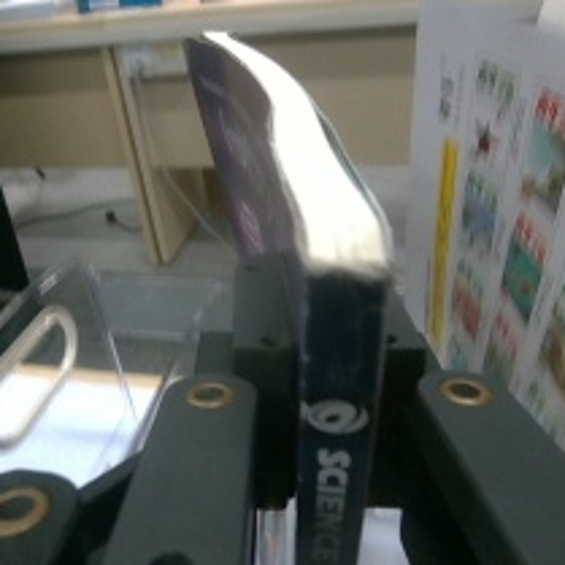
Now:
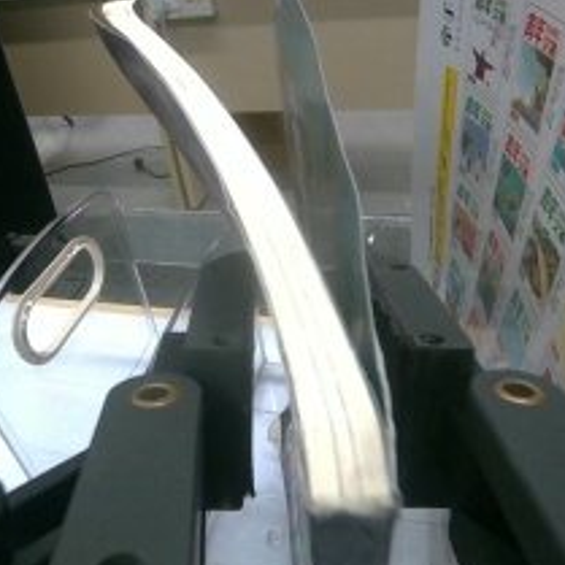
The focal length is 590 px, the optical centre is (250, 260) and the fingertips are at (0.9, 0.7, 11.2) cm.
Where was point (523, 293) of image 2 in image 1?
[544, 385]
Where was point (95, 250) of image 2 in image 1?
[68, 320]
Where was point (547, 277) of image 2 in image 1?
out of view
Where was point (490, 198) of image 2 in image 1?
[498, 278]
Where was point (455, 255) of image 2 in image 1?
[456, 331]
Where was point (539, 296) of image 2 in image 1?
out of view
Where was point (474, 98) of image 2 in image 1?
[477, 171]
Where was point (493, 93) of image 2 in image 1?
[500, 167]
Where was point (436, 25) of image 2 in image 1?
[433, 94]
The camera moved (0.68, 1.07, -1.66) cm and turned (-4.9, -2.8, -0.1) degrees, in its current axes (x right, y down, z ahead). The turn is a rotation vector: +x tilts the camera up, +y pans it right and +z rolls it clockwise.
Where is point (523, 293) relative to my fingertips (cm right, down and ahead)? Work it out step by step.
Match in image 1: (544, 385)
Lens distortion: small
Without the rotation = (544, 385) rotated by (4.9, 2.8, 0.1) degrees = (576, 336)
Parallax in x = 576 - 523 = 53 px
Pixels from centre = 576 - 250 = 326 px
Depth = (focal length * move right - pixels from centre * move ahead) / parallax = (590 * 0.68 - 326 * (-1.66)) / 53 = (401.2 - (-541.16)) / 53 = 942.36 / 53 = 17.8 cm
Right of the camera = (x - centre x) * depth / focal length = (523 - 250) * 17.8 / 590 = 8.2 cm
Down from the camera = (y - centre y) * depth / focal length = (293 - 260) * 17.8 / 590 = 1.0 cm
From the fingertips = (right, down, depth) - fingertips = (8.2, 1.0, 17.8) - (0.9, 0.7, 11.2) = (7.3, 0.3, 6.6) cm
Is that point where the fingertips would close? no
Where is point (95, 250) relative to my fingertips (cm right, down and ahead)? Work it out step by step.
Match in image 1: (68, 320)
Lens distortion: small
Without the rotation = (68, 320) rotated by (4.9, 2.8, 0.1) degrees = (100, 269)
Parallax in y = 269 - 250 = 19 px
Pixels from centre = 269 - 260 = 9 px
Depth = (focal length * move down - pixels from centre * move ahead) / parallax = (590 * 1.07 - 9 * (-1.66)) / 19 = (631.3 - (-14.94)) / 19 = 646.24 / 19 = 34.0 cm
Right of the camera = (x - centre x) * depth / focal length = (95 - 250) * 34.0 / 590 = -8.9 cm
Down from the camera = (y - centre y) * depth / focal length = (250 - 260) * 34.0 / 590 = -0.6 cm
From the fingertips = (right, down, depth) - fingertips = (-8.9, -0.6, 34.0) - (0.9, 0.7, 11.2) = (-9.8, -1.3, 22.8) cm
Is that point where the fingertips would close? no
